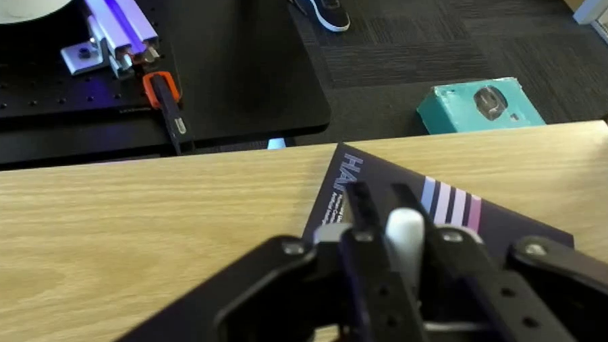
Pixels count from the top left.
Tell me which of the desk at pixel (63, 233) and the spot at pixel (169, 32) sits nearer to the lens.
desk at pixel (63, 233)
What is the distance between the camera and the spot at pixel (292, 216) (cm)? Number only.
39.3
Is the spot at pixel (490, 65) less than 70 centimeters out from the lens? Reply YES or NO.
NO
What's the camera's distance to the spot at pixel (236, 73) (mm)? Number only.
545
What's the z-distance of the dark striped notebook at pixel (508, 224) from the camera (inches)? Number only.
16.4
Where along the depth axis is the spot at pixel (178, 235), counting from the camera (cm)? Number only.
36.7
